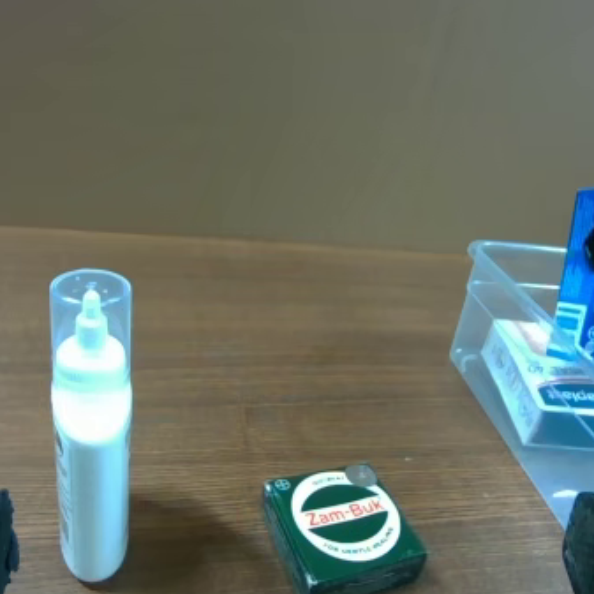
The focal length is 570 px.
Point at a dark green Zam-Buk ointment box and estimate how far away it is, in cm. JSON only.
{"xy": [346, 538], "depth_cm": 27.4}
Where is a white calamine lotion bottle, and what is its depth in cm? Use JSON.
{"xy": [90, 293], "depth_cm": 20.4}
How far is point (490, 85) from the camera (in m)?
0.591
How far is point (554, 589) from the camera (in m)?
0.295
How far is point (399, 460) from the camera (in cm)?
36.2
